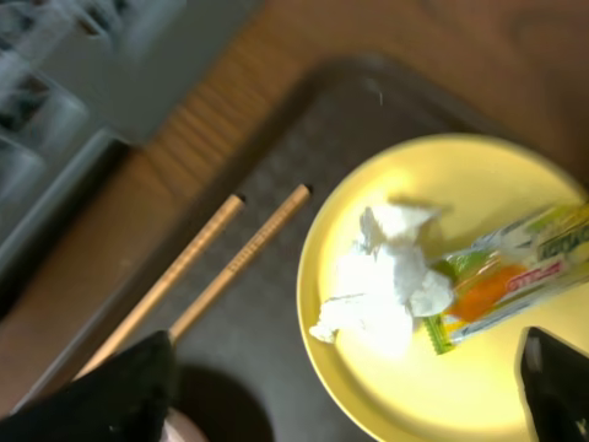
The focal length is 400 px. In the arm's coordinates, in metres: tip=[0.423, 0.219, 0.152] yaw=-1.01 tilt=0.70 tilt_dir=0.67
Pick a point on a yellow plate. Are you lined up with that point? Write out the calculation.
Yellow plate: pixel (426, 397)
Going straight down, the gripper lands at: (362, 343)
Offset right in the image ≈ 0.037 m
Offset up in the image ≈ -0.029 m
Image right, in the arm's axes = (cos(yaw), sin(yaw)) = (cos(-1.01), sin(-1.01)) = (0.532, -0.847)
Image up, in the arm's axes = (-sin(yaw), cos(yaw)) = (0.847, 0.532)
Move = offset right × image right + offset up × image up = 0.037 × (0.532, -0.847) + (-0.029) × (0.847, 0.532) = (-0.005, -0.047) m
Target = tip + move = (0.423, 0.219) + (-0.005, -0.047) = (0.418, 0.172) m
Length of the move = √((-0.005)² + (-0.047)²) = 0.047 m
Lined up (within 0.02 m)? 0.047 ≥ 0.02, so no
